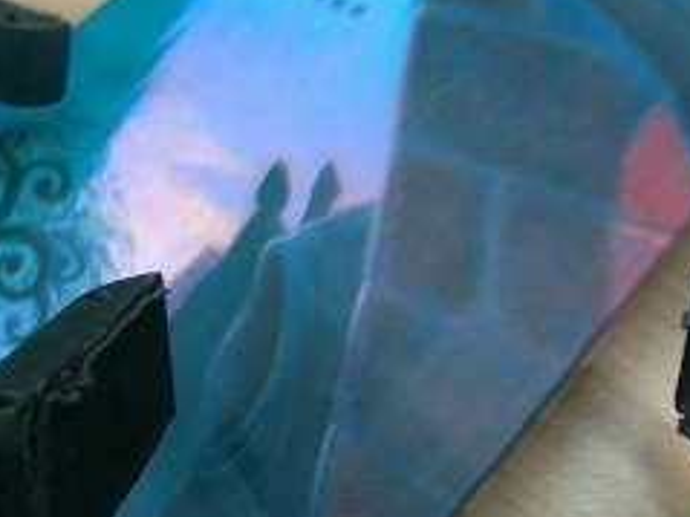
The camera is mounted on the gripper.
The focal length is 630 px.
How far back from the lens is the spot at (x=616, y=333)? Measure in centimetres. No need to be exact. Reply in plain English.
The estimated depth of the spot at (x=616, y=333) from the camera is 14 centimetres.
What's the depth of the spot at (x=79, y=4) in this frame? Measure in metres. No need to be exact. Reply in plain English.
The range from the camera to the spot at (x=79, y=4) is 0.28 metres.
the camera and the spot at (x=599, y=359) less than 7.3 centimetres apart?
no
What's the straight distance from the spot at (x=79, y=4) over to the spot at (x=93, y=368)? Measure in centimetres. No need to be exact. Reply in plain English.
The distance of the spot at (x=79, y=4) from the spot at (x=93, y=368) is about 26 centimetres.
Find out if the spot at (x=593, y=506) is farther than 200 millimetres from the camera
no
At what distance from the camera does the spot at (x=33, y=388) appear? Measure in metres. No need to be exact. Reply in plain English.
The spot at (x=33, y=388) appears at a camera distance of 0.07 metres.
